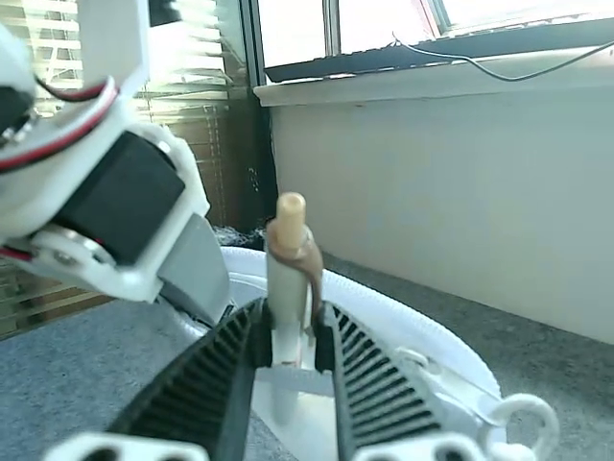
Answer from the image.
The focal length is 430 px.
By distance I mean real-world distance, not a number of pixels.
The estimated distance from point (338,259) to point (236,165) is 25 centimetres.
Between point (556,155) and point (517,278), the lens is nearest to point (556,155).
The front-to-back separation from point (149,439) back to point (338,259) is 59 centimetres.
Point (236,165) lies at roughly 75 centimetres from the camera.
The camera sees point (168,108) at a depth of 68 centimetres.
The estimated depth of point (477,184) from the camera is 48 centimetres.
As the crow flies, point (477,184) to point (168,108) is 48 centimetres.
